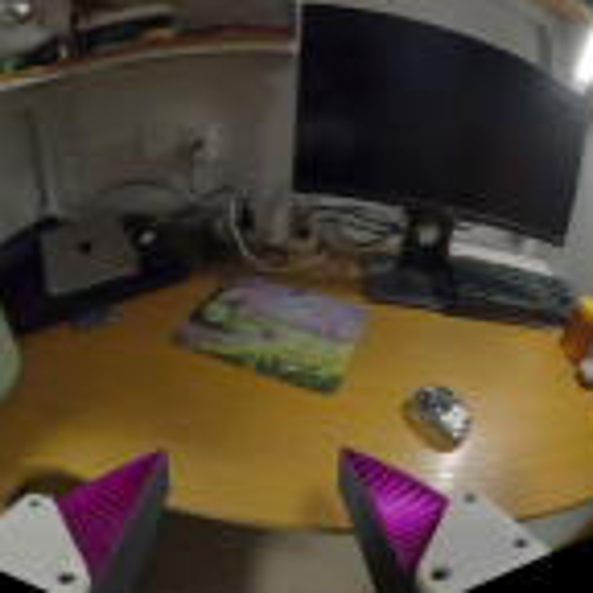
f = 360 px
<question>Locate a small grey mouse with one point.</question>
<answer>438,413</answer>
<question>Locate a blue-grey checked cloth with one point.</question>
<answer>Not in this picture</answer>
<question>If you stretched a string from the surface at 302,442 straight to the keyboard at 475,282, how long would it be? (in centimetres)</question>
<answer>47.1 centimeters</answer>
<question>Find the dark monitor. Give the pixel, then the depth in centimetres.</question>
<answer>434,121, 49.9 centimeters</answer>
<question>Determine whether the wooden desk at 187,417 is located at a distance greater than 20 centimeters from the camera.</question>
<answer>Yes</answer>
